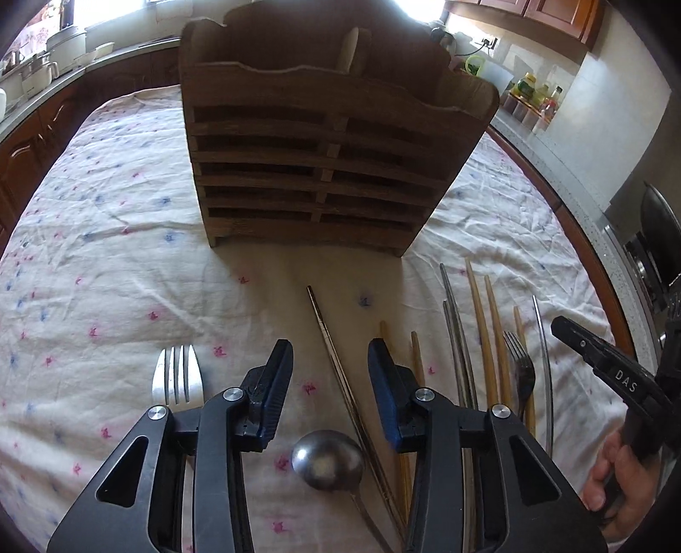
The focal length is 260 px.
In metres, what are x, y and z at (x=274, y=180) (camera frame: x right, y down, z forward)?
(-0.027, -0.050, 0.125)

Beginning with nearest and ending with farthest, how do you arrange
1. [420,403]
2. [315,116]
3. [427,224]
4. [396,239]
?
[420,403]
[315,116]
[396,239]
[427,224]

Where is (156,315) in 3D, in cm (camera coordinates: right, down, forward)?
(-9.8, 2.1, 12.7)

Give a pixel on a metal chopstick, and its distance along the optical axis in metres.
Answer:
(341,370), 0.135 metres

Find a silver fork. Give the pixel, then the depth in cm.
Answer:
(178, 377), 10.9 cm

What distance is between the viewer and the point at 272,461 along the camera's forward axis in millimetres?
102

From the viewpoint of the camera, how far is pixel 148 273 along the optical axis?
13.9 centimetres

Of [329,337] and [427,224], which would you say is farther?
[427,224]

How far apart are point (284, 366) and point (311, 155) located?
96 mm

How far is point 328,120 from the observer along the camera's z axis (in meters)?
0.099

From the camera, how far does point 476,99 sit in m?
0.095

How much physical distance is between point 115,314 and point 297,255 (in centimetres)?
12.4

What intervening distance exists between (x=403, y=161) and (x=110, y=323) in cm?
19.0

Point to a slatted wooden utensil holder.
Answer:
[324, 141]

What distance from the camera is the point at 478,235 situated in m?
0.230

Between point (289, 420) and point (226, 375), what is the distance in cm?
3.9

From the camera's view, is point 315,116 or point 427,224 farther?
point 427,224

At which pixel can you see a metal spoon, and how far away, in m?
[328, 460], 0.099 m

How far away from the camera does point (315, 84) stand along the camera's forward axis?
0.275 ft

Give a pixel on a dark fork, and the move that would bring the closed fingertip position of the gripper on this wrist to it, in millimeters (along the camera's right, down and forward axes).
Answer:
[522, 362], offset (146, 28, 19)

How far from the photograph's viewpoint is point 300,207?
14.2 centimetres

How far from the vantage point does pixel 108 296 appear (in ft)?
0.404
